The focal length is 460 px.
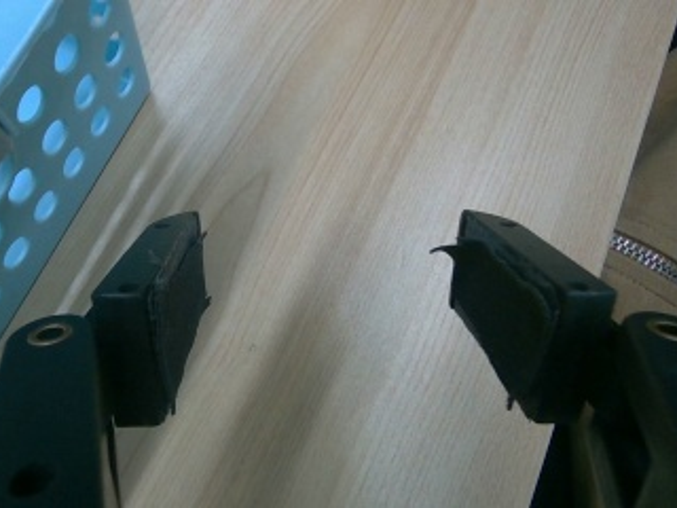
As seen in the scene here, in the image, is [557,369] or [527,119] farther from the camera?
[527,119]

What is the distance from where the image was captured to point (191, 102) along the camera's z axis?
0.16 m

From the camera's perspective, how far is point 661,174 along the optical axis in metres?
0.22

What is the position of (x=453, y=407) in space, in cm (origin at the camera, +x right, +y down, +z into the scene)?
(3.7, 5.0, 15.4)

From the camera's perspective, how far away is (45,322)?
0.07m

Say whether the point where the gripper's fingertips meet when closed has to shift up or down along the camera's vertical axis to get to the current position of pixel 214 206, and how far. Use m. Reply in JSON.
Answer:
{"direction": "up", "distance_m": 0.018}

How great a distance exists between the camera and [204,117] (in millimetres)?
162

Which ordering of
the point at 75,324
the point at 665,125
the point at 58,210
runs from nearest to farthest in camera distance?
the point at 75,324, the point at 58,210, the point at 665,125

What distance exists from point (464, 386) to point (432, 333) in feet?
0.07

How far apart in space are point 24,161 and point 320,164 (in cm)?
9.3

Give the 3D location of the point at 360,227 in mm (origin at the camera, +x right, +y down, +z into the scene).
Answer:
(7, -9, 163)

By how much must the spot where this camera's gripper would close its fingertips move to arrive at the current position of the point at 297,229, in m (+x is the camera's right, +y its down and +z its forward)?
(-0.015, -0.010, 0.047)

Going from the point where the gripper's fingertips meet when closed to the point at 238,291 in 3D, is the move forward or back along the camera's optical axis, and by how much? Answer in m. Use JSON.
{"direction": "forward", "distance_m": 0.038}

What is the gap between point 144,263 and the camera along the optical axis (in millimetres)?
80

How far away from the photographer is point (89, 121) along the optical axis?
0.13m

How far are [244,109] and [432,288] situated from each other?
94mm

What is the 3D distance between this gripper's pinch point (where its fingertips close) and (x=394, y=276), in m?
0.05

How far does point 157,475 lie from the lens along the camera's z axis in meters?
0.13

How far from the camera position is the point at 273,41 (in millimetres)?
175

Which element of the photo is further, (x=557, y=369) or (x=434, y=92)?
(x=434, y=92)

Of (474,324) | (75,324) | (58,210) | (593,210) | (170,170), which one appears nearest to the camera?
(75,324)

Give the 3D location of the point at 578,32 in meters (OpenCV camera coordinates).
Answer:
(0.102, -0.094, 0.204)

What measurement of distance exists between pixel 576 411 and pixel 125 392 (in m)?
0.08

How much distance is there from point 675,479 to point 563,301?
2.7cm

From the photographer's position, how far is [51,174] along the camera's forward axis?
0.12 m

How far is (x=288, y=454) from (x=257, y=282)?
0.06 metres
